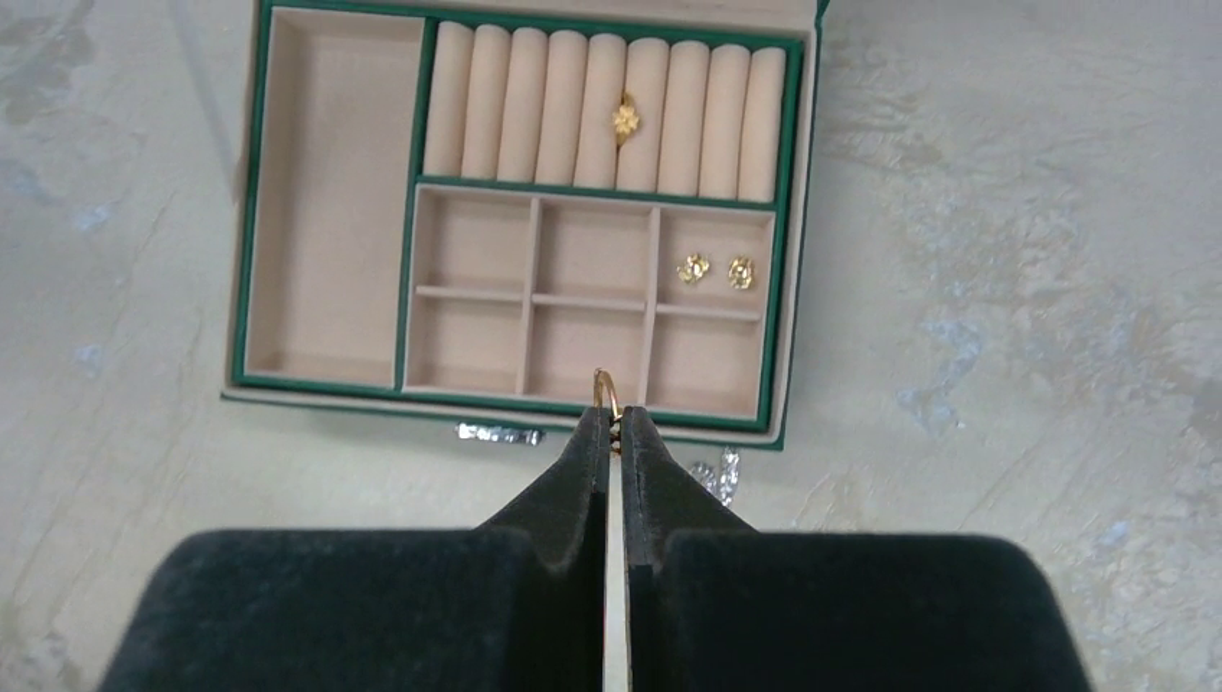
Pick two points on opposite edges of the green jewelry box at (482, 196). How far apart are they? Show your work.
True size ≈ 22.1 cm
Opposite edges: (247, 175), (804, 225)
Apparent size = √((804 − 247)² + (225 − 175)²) = 559 px
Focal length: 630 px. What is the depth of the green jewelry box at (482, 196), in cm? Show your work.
Depth = focal length × true size / apparent size = 630 × 22.1 / 559 = 24.9 cm
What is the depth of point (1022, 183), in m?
0.303
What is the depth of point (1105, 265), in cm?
30.4
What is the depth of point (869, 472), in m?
0.307
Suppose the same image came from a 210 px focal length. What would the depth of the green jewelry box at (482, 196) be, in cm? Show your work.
Depth = focal length × true size / apparent size = 210 × 22.1 / 559 = 8.3 cm
